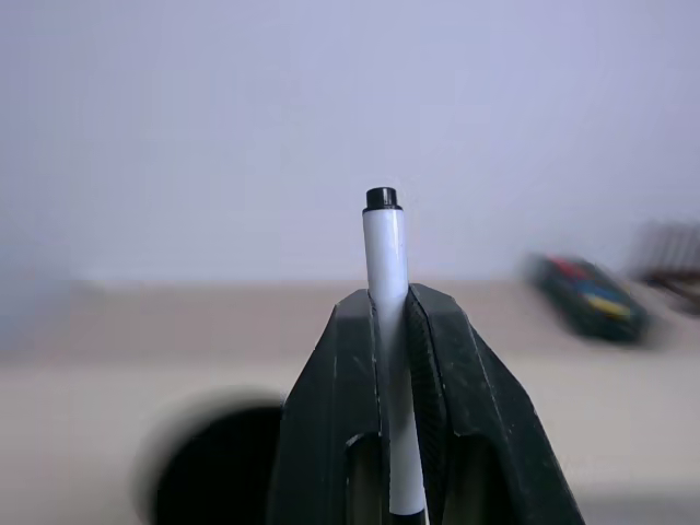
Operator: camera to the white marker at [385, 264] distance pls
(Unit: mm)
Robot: ~94 millimeters
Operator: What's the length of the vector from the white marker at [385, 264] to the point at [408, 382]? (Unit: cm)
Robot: ~2.5 centimeters
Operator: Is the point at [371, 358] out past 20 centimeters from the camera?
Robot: no
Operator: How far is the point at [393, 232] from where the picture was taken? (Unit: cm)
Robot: ~9.4 centimeters
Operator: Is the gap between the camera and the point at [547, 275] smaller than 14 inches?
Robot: no
